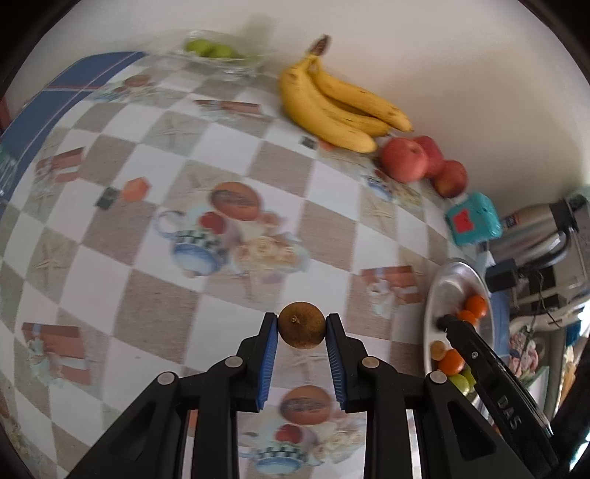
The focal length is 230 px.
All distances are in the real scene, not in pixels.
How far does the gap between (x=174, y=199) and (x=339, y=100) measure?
0.27 m

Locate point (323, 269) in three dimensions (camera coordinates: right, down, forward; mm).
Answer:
(24, 10, 220)

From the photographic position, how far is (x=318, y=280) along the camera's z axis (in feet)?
0.70

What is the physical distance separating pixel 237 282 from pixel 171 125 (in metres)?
0.20

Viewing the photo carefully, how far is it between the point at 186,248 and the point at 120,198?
0.297ft

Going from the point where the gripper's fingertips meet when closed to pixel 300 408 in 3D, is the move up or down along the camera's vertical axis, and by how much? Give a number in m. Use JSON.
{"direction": "down", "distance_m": 0.098}

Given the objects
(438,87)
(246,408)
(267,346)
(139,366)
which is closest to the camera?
(246,408)

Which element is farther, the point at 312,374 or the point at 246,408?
the point at 312,374

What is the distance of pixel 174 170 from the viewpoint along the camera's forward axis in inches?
7.44

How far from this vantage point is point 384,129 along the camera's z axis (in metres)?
0.29

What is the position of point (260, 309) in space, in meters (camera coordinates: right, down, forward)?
(-0.032, 0.042, 0.187)

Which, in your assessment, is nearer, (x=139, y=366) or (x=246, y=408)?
(x=246, y=408)

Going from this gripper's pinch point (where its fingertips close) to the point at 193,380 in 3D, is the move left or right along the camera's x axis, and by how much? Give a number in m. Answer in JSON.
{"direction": "left", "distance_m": 0.037}

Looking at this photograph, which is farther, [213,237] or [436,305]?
[436,305]

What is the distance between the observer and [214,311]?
0.17 metres

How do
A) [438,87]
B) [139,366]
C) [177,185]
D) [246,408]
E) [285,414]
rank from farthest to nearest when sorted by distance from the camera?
[438,87]
[177,185]
[285,414]
[139,366]
[246,408]

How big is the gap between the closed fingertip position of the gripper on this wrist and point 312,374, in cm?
8.8

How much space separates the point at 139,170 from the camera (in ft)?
0.57

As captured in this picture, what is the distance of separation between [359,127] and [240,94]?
0.595 ft

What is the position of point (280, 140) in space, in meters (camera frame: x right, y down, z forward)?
(-0.022, -0.145, 0.249)

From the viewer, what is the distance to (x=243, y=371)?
0.233 ft

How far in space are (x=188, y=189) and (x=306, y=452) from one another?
27.3 centimetres

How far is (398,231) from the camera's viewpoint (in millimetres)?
278

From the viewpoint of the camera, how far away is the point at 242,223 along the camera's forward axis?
7.96 inches

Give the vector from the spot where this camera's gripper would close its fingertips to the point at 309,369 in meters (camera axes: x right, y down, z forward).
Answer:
(0.009, 0.063, 0.055)

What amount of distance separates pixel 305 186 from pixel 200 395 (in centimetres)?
22.2

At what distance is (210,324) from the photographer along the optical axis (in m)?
0.17
